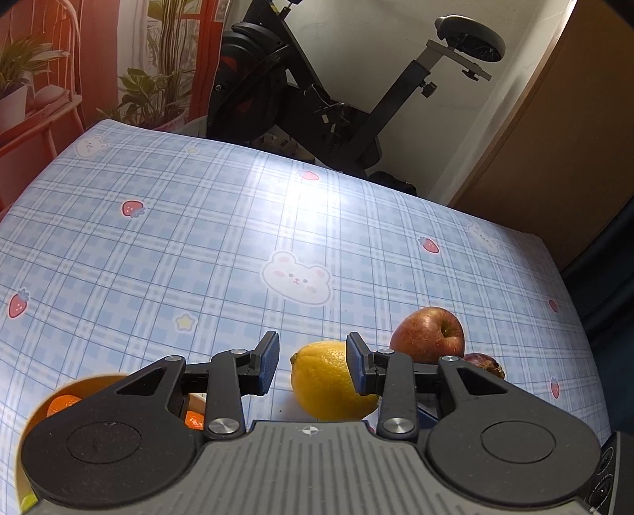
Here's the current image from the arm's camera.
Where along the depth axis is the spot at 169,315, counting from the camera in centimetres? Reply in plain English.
Seen from the camera, the spot at 169,315 lies at a depth of 21.7 cm.
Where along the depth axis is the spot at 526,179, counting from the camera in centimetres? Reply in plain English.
Seen from the camera, the spot at 526,179 lies at a depth of 44.8 cm.
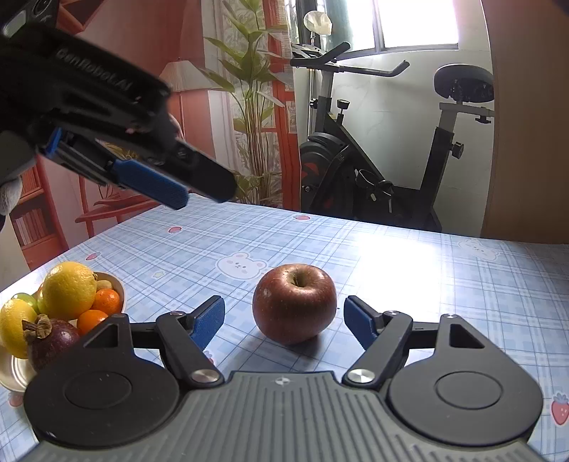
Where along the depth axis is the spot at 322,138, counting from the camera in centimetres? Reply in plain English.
Seen from the camera, the spot at 322,138 lies at a depth of 111.4 cm.
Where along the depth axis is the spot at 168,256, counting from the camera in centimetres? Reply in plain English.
Seen from the camera, the spot at 168,256 lies at a depth of 35.7 cm.
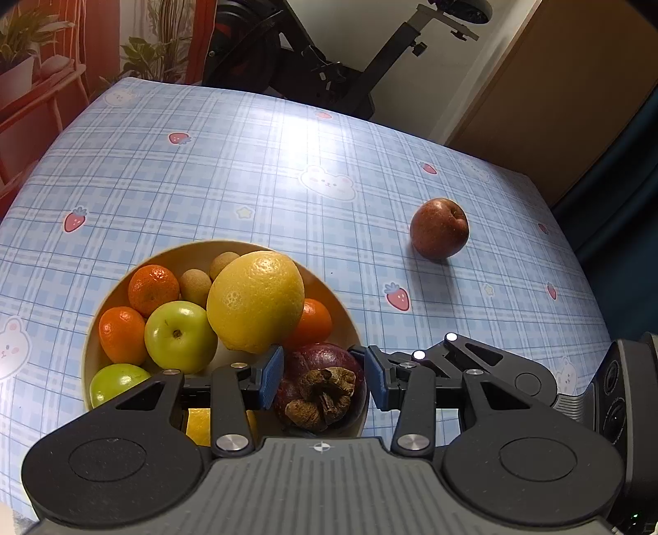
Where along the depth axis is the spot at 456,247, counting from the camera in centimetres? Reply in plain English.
Seen from the camera, the spot at 456,247 lies at a depth of 28.8 cm.
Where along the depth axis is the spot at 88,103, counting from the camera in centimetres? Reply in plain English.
Seen from the camera, the spot at 88,103 lies at a depth of 52.4 cm.
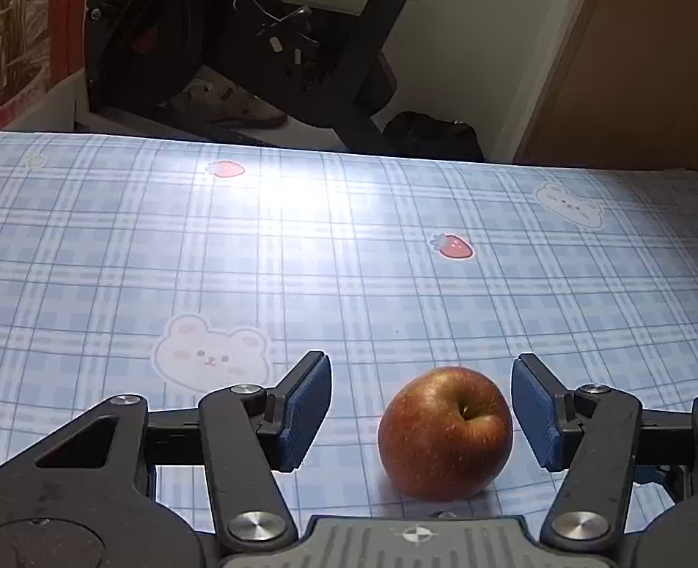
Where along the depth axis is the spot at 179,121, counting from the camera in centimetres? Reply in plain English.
Seen from the camera, the spot at 179,121 lies at a depth of 119.9 cm.
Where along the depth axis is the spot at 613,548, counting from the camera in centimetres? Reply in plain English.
Seen from the camera, the spot at 613,548 lies at a depth of 5.8 cm.
